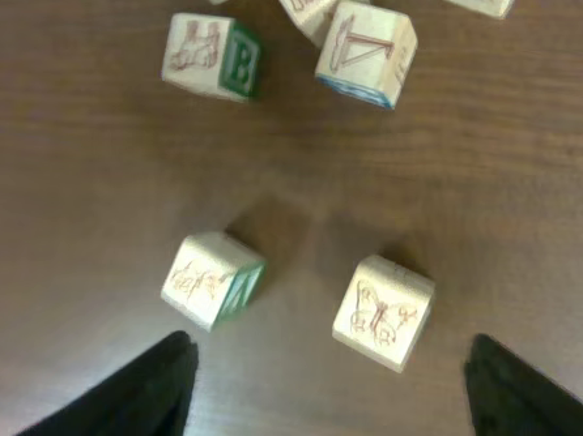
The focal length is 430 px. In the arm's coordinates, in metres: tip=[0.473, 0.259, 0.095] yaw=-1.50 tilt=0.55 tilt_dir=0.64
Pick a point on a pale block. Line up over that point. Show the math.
Pale block: at (386, 307)
Spot straight below the gripper: (388, 293)
Offset right in the image ≈ -0.001 m
Offset up in the image ≈ -0.006 m
Image right, in the arm's axes = (cos(yaw), sin(yaw)) = (cos(-1.50), sin(-1.50)) = (0.071, -0.997)
Image up, in the arm's axes = (-sin(yaw), cos(yaw)) = (0.997, 0.071)
Move = offset right * image right + offset up * image up = -0.001 * (0.071, -0.997) + (-0.006) * (0.997, 0.071) = (-0.006, 0.001) m
Goal = tip + move = (0.473, 0.259) + (-0.006, 0.001) = (0.467, 0.260) m
Distance to move = sqrt((-0.006)^2 + 0.001^2) = 0.006 m
Lined up before moving (within 0.02 m)? 0.006 < 0.02, so yes
